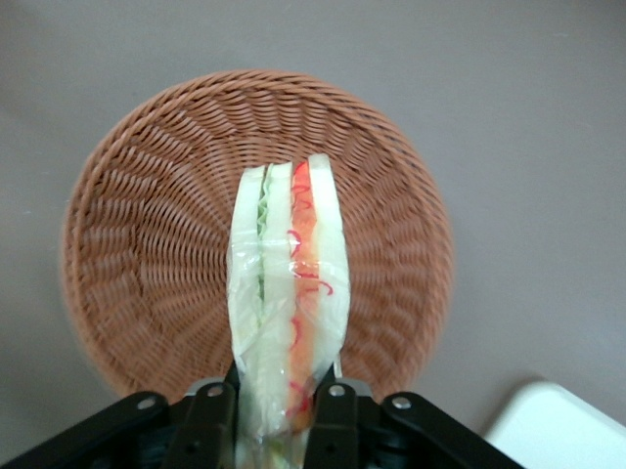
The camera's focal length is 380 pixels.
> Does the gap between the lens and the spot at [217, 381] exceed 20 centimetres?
no
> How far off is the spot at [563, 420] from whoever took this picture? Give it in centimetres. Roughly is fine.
37
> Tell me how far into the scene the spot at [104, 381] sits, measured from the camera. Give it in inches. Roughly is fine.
14
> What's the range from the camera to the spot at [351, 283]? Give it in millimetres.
329
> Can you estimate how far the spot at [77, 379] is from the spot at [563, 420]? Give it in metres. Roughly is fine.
0.46
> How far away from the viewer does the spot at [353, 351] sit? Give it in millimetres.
330
